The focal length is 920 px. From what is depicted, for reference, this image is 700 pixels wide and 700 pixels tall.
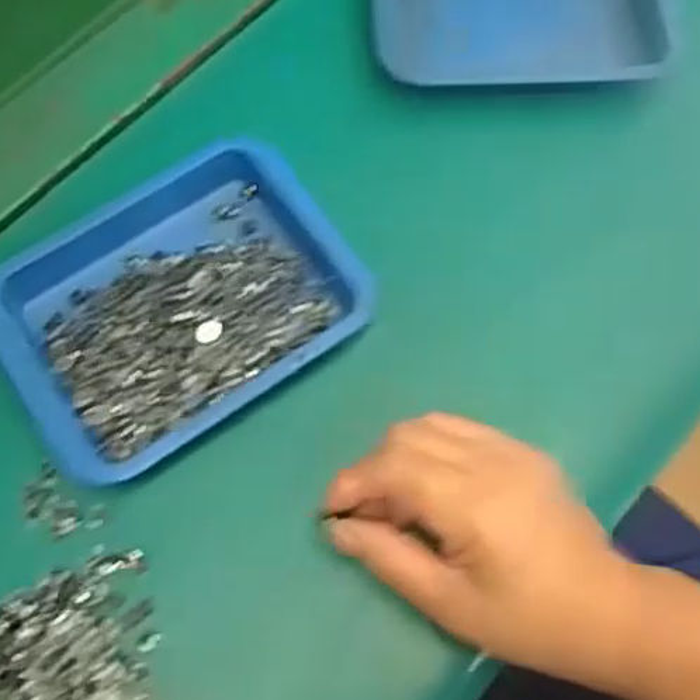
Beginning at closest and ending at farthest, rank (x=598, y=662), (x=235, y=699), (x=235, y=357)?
(x=598, y=662) < (x=235, y=699) < (x=235, y=357)

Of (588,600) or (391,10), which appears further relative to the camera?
(391,10)

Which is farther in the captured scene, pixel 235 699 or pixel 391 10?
pixel 391 10

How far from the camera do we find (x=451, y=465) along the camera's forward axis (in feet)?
1.161

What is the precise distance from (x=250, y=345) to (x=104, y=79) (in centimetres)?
17.6

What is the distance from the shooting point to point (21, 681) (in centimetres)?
36.7

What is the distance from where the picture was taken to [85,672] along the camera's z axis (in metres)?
0.369

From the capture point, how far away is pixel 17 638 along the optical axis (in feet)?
1.220

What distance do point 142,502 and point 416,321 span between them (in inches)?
8.47

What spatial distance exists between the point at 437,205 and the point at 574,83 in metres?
0.102

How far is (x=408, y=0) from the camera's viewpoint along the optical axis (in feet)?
1.641

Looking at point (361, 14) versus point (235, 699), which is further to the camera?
point (361, 14)

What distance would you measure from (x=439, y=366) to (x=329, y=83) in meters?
0.177

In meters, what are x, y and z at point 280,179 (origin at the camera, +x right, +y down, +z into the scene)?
(-0.033, -0.082, 0.434)

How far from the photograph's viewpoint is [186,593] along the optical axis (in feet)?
1.274

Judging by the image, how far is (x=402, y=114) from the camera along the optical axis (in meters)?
0.520

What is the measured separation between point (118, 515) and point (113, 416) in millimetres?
43

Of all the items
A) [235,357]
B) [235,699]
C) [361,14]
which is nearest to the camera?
[235,699]

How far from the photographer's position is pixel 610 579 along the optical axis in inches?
13.84

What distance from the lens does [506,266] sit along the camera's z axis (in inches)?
21.55

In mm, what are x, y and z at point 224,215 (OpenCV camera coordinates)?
(-62, -66, 447)

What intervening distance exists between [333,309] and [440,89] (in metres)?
0.167

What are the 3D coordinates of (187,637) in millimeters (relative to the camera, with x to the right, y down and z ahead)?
(-67, 118, 383)
